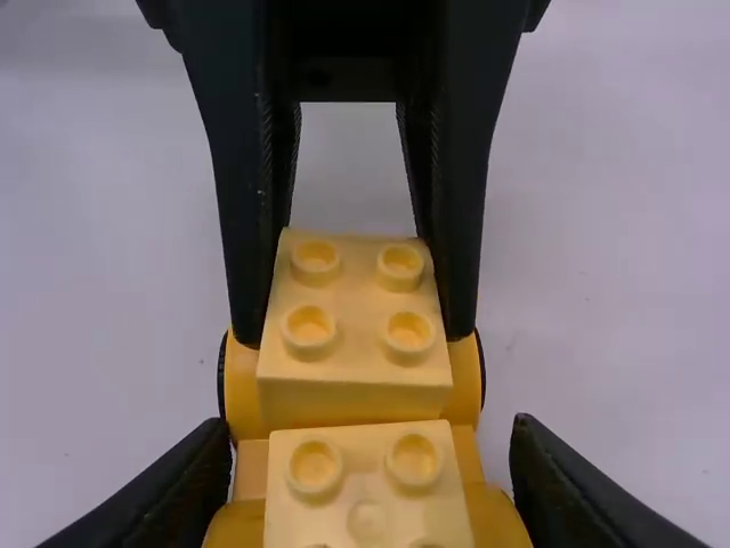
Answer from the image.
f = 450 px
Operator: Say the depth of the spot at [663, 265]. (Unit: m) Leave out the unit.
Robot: 0.157
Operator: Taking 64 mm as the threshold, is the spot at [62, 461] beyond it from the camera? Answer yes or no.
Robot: Yes.
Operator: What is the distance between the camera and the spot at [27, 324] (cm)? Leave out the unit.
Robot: 14.0
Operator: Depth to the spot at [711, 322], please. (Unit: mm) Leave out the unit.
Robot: 141
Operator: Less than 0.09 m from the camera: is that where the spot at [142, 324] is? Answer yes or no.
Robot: No.
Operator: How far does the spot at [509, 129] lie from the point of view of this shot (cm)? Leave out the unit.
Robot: 21.5
